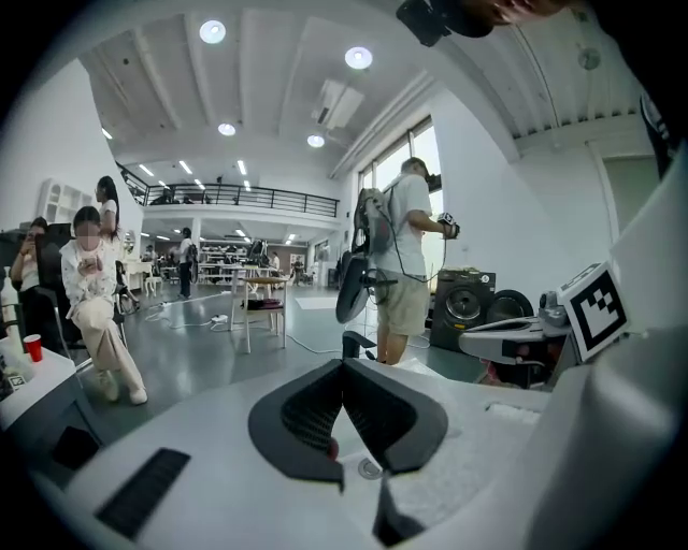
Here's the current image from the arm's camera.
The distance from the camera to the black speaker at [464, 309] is 151 centimeters.
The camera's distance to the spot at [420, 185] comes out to 82 centimeters.
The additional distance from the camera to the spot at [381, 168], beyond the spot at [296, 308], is 122 centimeters.
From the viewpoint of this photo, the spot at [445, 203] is 222 centimeters away.
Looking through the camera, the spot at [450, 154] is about 198 centimeters away.
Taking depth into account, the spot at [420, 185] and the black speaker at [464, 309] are 139 centimeters apart.
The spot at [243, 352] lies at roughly 123 centimeters from the camera.
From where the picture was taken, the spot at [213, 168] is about 408 centimeters away.
